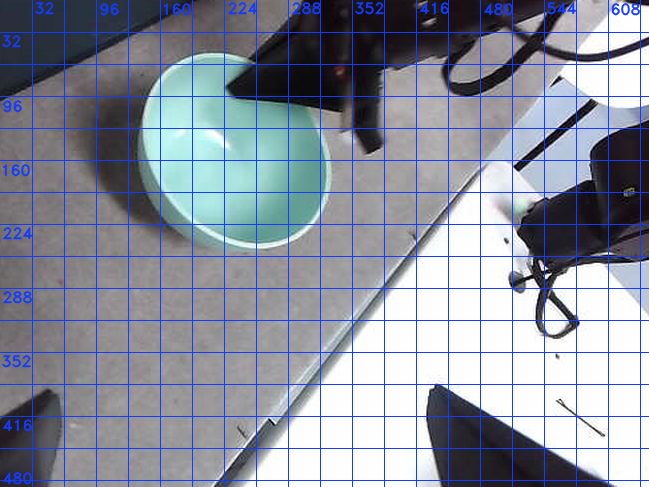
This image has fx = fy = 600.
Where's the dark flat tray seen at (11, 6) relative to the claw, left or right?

Left

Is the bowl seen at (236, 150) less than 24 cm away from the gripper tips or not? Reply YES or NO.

NO

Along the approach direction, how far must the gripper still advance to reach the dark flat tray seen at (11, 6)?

Around 31.8 cm

